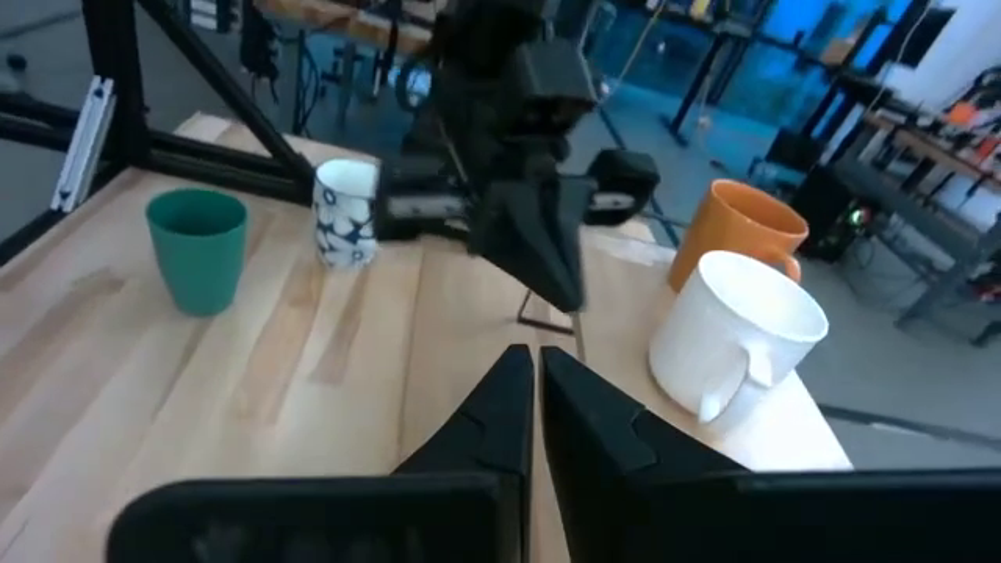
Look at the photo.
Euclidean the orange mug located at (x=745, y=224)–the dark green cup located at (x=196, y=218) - 18.9 inches.
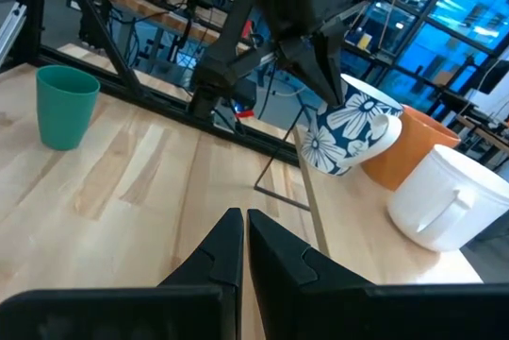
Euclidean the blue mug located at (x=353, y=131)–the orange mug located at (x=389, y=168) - 4.2 inches.
